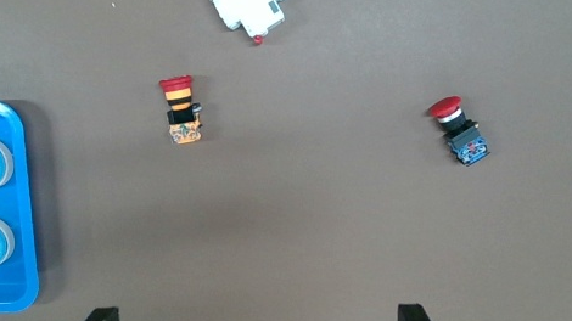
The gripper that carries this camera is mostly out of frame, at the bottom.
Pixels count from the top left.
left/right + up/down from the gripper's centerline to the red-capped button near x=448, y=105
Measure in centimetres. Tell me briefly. I'd say 19.6 centimetres right and 5.9 centimetres up.
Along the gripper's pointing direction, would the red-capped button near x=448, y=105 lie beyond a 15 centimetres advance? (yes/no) yes
